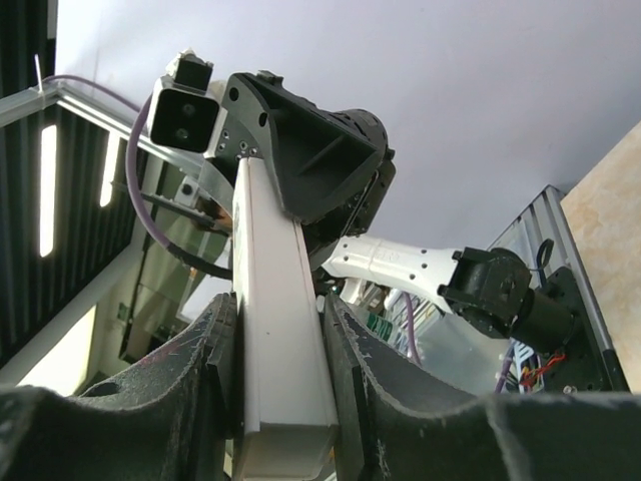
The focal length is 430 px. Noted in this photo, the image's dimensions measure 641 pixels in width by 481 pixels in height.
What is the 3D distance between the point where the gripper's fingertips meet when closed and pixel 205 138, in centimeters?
18.7

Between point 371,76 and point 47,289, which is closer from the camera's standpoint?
point 371,76

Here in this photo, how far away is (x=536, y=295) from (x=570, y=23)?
0.385 meters

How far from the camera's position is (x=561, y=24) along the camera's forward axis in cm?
61.2

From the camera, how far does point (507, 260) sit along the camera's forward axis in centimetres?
48.0

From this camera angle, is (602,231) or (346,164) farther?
(602,231)

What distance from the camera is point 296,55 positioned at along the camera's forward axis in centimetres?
71.9

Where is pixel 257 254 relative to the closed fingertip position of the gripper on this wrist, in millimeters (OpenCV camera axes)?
(-10, -17, 7)

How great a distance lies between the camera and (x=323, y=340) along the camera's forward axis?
12.9 cm

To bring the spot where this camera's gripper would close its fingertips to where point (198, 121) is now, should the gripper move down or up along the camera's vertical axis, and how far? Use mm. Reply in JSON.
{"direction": "up", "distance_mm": 102}

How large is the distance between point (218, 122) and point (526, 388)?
475mm

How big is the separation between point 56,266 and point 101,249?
523 mm

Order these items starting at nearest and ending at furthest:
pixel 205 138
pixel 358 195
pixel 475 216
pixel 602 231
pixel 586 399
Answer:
pixel 586 399
pixel 358 195
pixel 205 138
pixel 602 231
pixel 475 216

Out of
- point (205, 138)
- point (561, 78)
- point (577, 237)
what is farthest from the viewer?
point (561, 78)

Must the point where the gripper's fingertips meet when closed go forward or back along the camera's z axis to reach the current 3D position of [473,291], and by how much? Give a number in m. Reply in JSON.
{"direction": "forward", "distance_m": 0.335}

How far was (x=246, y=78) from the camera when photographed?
9.72 inches

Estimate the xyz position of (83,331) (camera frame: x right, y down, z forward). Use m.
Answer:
(-2.314, 0.885, 4.066)

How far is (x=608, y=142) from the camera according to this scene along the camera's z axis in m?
0.679

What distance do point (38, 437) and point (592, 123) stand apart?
79.2cm

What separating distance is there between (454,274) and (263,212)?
1.227 feet

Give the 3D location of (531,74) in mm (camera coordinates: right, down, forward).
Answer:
(309, -244, 654)

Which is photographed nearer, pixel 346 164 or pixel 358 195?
pixel 346 164

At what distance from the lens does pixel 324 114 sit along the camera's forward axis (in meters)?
0.249

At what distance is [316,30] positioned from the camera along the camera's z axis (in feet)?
2.262

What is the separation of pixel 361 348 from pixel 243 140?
7.91 inches

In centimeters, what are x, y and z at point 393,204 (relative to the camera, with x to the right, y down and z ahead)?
(13.6, -6.7, 83.4)

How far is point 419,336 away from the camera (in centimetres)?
92.5
